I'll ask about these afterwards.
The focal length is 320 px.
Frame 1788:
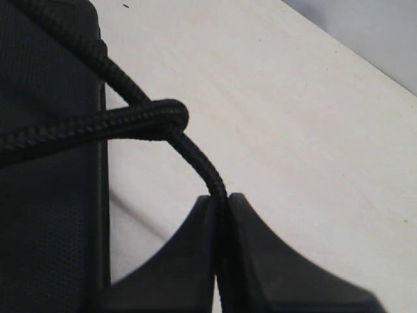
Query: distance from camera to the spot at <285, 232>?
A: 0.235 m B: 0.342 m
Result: A: 0.235 m
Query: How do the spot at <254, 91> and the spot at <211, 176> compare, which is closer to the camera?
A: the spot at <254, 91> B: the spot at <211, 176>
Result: B: the spot at <211, 176>
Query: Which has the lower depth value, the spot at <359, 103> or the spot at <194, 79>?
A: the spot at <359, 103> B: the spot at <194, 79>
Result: B: the spot at <194, 79>
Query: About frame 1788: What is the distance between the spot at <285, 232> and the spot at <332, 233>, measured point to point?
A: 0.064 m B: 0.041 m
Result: B: 0.041 m
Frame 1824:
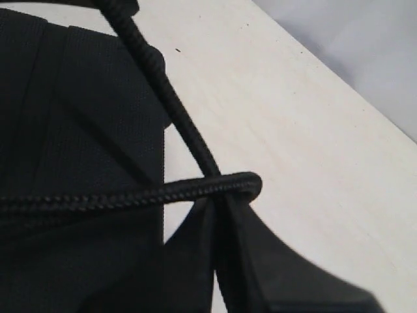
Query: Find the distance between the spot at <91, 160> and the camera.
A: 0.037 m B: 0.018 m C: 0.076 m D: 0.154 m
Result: D: 0.154 m
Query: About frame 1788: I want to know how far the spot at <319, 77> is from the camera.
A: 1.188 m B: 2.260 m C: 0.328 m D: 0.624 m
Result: C: 0.328 m
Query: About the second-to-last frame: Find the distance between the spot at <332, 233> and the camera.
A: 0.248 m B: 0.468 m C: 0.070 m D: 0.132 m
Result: A: 0.248 m
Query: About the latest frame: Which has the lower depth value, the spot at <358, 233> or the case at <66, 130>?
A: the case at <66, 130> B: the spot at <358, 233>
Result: A: the case at <66, 130>
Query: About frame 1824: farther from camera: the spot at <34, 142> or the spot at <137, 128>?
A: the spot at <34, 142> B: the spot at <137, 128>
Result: B: the spot at <137, 128>
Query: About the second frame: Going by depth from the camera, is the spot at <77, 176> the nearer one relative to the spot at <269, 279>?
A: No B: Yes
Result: A: No
